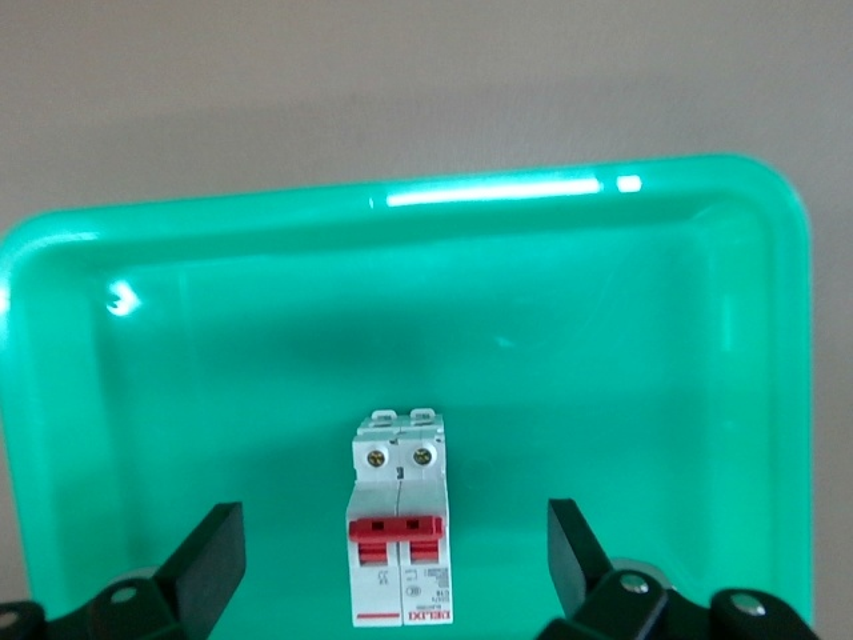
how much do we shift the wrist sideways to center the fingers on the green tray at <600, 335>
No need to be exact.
9 cm to the right
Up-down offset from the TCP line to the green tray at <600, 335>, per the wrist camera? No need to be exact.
5 cm up
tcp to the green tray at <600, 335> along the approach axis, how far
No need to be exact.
about 7 cm
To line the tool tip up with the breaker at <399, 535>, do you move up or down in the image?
down
